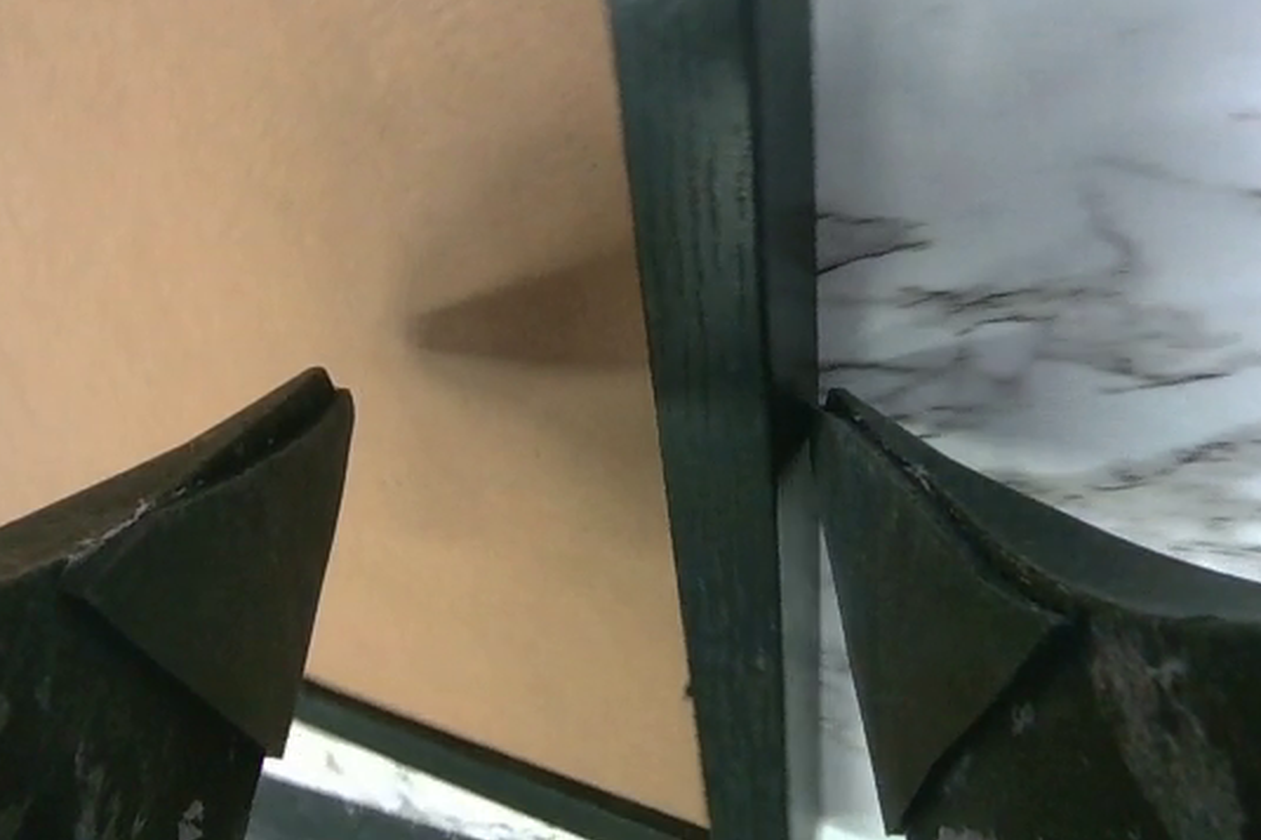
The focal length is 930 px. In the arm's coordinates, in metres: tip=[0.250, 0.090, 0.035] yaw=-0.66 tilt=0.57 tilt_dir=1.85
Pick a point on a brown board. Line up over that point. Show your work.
Brown board: at (234, 100)
Spot straight below the gripper: (625, 349)
Gap right in the image ≈ -0.082 m
Gap up in the image ≈ 0.035 m
Image right, in the arm's axes = (cos(yaw), sin(yaw)) = (cos(-0.66), sin(-0.66)) = (0.790, -0.613)
Image up, in the arm's axes = (-sin(yaw), cos(yaw)) = (0.613, 0.790)
Move = gap right * image right + gap up * image up = -0.082 * (0.790, -0.613) + 0.035 * (0.613, 0.790) = (-0.043, 0.078) m
Goal = tip + move = (0.250, 0.090) + (-0.043, 0.078) = (0.207, 0.168) m
Distance to move = sqrt((-0.043)^2 + 0.078^2) = 0.089 m
Lined up already (within 0.02 m)? 0.089 >= 0.02, so no
